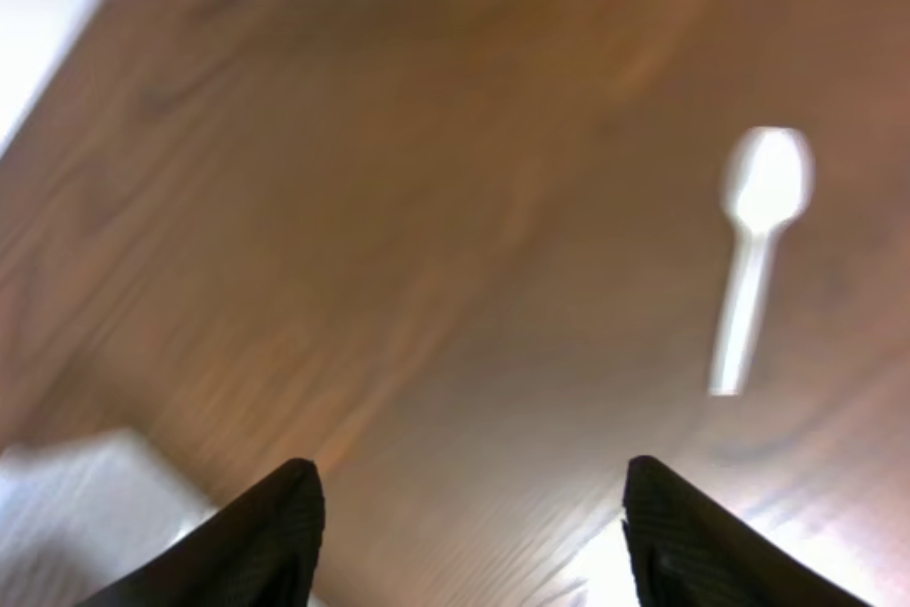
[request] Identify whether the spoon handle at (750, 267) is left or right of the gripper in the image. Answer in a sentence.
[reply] Aligning the TCP with the spoon handle requires a shift to the right.
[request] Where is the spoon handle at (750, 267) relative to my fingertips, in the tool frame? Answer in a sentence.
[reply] The TCP reaches the spoon handle at (750, 267) after a tool-frame translation of 178 mm to the right, 51 mm down and 248 mm forward.
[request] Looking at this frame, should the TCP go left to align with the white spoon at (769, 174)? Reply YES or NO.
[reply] NO.
